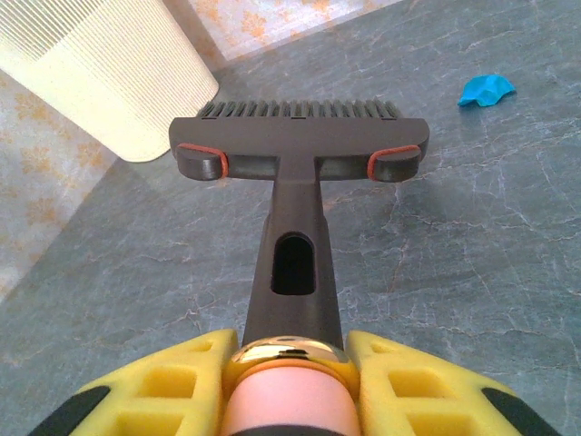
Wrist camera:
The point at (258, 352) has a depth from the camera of 7 centimeters.
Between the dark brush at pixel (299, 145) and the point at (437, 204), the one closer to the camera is the dark brush at pixel (299, 145).
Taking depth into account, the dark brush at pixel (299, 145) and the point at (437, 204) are 12 centimeters apart.
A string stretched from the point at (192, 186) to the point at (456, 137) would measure 32 centimeters.
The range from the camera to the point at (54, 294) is 48 centimeters.
